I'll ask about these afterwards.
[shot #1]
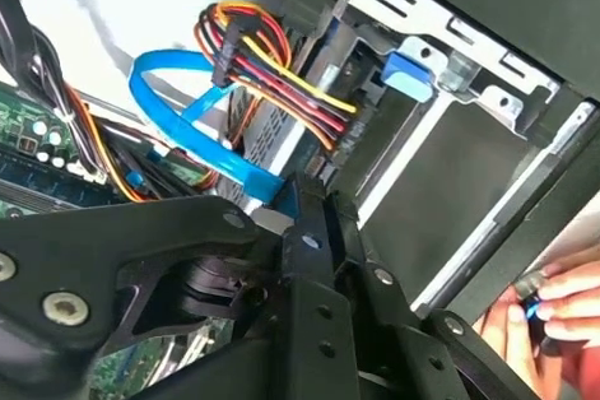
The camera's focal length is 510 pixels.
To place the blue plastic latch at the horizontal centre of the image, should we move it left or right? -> Left.
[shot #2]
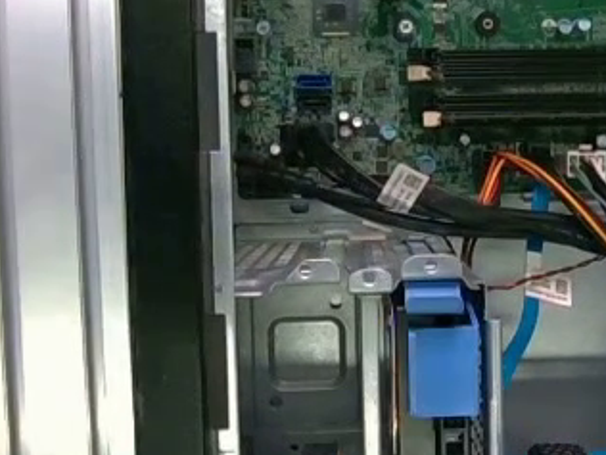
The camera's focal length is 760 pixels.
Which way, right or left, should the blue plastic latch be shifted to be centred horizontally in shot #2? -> Left.
